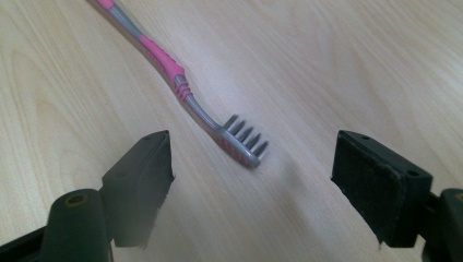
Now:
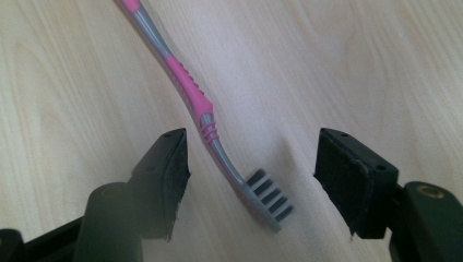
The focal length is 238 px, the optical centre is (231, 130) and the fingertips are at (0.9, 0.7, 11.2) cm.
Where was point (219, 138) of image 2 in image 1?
[194, 95]
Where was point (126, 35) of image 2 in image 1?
[104, 28]
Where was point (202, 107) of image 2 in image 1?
[174, 71]
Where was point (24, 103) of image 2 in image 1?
[21, 96]
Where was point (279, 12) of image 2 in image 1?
out of view
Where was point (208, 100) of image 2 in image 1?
[178, 65]
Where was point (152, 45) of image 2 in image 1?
[126, 31]
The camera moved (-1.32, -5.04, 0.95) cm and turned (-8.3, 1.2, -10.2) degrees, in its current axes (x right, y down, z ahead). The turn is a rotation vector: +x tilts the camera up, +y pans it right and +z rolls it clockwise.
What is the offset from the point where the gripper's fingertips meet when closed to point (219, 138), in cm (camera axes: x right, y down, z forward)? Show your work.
Same point in image 1: (194, 95)
Lens distortion: small
Corrected for the turn = (194, 95) rotated by (8.3, -1.2, 10.2) degrees = (198, 52)
Disparity in y = 52 - 138 = -86 px
Pixels from centre = 52 - 130 = -78 px
Depth = (focal length * move down - pixels from centre * move ahead) / disparity = (238 * (-5.04) - (-78) * 0.95) / (-86) = (-1199.52 - (-74.1)) / (-86) = -1125.42 / (-86) = 13.1 cm
Right of the camera = (x - centre x) * depth / focal length = (219 - 231) * 13.1 / 238 = -0.7 cm
Down from the camera = (y - centre y) * depth / focal length = (138 - 130) * 13.1 / 238 = 0.4 cm
Offset = (right, down, depth) - fingertips = (-0.7, 0.4, 13.1) - (0.9, 0.7, 11.2) = (-1.6, -0.3, 1.9) cm
Would the fingertips close on that exact spot? no
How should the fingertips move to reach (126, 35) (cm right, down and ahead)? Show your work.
Same point in image 1: (104, 28)
Lens distortion: small
Corrected for the turn = (104, 28) rotated by (8.3, -1.2, 10.2) degrees = (112, -41)
Disparity in y = -41 - 35 = -76 px
Pixels from centre = -41 - 130 = -171 px
Depth = (focal length * move down - pixels from centre * move ahead) / disparity = (238 * (-5.04) - (-171) * 0.95) / (-76) = (-1199.52 - (-162.45)) / (-76) = -1037.07 / (-76) = 13.6 cm
Right of the camera = (x - centre x) * depth / focal length = (126 - 231) * 13.6 / 238 = -6.0 cm
Down from the camera = (y - centre y) * depth / focal length = (35 - 130) * 13.6 / 238 = -5.4 cm
Offset = (right, down, depth) - fingertips = (-6.0, -5.4, 13.6) - (0.9, 0.7, 11.2) = (-6.9, -6.1, 2.4) cm
Would the fingertips close on that exact spot? no
